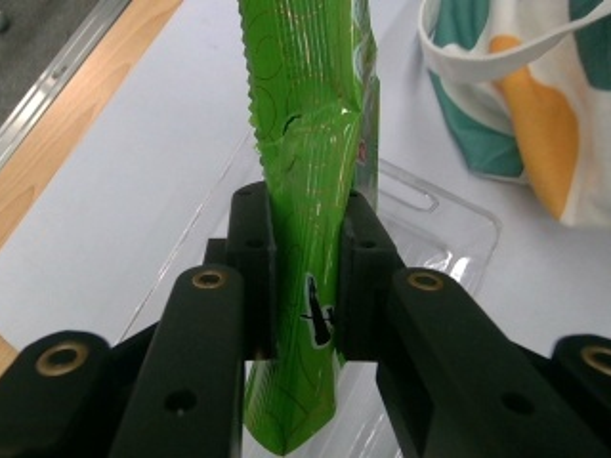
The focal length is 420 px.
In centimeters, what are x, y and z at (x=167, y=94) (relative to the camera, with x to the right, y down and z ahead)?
(-11.8, -11.5, 34.4)

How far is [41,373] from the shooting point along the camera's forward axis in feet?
0.179

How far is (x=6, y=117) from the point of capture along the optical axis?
3.467 ft

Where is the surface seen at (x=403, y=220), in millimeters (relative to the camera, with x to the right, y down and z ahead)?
(71, -6, 314)

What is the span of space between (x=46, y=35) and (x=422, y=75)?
47.91 inches

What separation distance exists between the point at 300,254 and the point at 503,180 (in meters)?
0.271

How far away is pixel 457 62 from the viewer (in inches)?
10.39

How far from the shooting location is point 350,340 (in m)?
0.091

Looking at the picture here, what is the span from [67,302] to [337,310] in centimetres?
28.1

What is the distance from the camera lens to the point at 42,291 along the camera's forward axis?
0.301 m

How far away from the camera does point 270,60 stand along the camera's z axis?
9.8cm

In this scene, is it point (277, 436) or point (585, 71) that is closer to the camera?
point (277, 436)

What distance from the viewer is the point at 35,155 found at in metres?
0.350

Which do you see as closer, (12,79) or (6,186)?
(6,186)

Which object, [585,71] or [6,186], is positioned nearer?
[585,71]

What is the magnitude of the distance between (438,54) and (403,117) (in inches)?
2.56

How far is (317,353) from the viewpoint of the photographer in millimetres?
93
